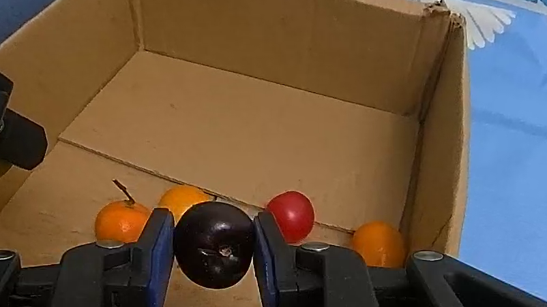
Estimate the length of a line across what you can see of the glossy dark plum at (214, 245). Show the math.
True size ≈ 2.4 cm
Opposite edges: (214, 201), (214, 289)
Size in the image = 289 - 201 = 88 px
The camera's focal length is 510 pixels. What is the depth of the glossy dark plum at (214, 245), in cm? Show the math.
Distance from the camera = focal length * true size / size in the image = 510 * 2.4 / 88 = 13.9 cm
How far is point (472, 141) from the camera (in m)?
0.406
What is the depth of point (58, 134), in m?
0.389
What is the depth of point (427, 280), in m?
0.081
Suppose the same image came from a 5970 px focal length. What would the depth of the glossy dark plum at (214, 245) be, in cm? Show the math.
Distance from the camera = focal length * true size / size in the image = 5970 * 2.4 / 88 = 162.8 cm
